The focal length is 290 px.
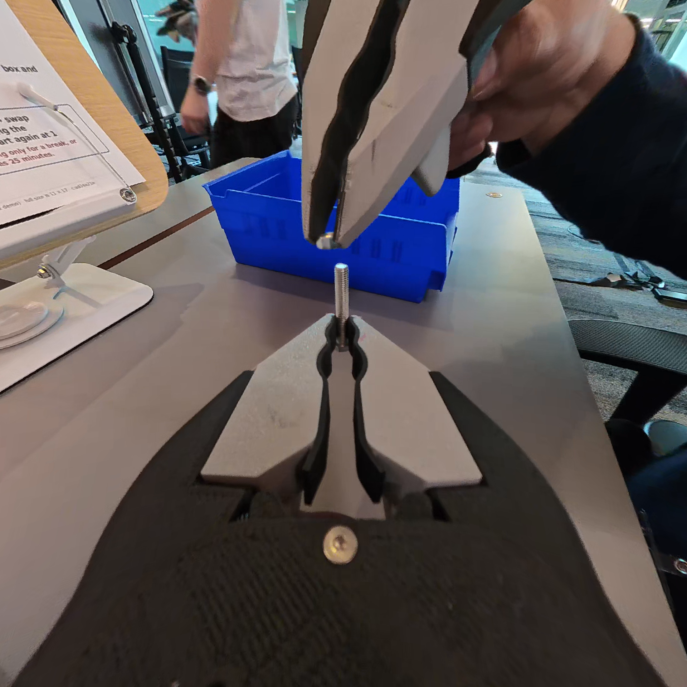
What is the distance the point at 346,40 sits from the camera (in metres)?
0.107

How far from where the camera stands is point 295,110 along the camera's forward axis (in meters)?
1.278

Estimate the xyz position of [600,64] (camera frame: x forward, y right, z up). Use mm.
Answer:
(153, 136, 147)

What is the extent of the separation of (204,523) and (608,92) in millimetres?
273

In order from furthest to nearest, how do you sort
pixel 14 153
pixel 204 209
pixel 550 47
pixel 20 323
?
pixel 204 209, pixel 20 323, pixel 14 153, pixel 550 47

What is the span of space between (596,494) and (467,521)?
0.220 m

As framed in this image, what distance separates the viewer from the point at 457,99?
0.308ft

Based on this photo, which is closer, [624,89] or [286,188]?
[624,89]

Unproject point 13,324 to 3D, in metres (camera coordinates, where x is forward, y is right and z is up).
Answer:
(0.290, -0.331, 0.019)

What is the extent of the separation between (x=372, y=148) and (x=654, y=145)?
0.214 metres

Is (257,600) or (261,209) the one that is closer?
(257,600)

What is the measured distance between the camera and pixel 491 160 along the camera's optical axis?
390.5 centimetres

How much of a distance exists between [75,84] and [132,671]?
405mm

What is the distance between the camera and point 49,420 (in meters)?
0.229

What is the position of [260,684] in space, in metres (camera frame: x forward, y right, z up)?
(0.037, -0.011, -0.043)

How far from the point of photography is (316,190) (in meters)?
0.107

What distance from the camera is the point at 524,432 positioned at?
23.3cm

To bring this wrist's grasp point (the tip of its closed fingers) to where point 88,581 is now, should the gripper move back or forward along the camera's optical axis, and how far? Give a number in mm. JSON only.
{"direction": "back", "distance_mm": 104}

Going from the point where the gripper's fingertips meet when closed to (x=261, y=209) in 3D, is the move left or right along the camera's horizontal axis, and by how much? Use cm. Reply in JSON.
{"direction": "left", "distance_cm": 9.3}

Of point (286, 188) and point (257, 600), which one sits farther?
point (286, 188)

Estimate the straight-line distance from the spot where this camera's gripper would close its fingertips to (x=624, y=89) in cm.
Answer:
20.6

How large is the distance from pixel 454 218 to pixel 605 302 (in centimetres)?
191.0

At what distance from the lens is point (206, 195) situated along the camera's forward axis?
608 millimetres

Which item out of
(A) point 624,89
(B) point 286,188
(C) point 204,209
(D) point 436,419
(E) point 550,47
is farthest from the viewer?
(C) point 204,209

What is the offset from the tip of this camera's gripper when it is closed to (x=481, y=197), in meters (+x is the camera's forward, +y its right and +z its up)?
(0.493, 0.310, 0.312)

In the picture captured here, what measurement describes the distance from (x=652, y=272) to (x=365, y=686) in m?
2.817

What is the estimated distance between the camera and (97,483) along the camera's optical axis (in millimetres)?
197
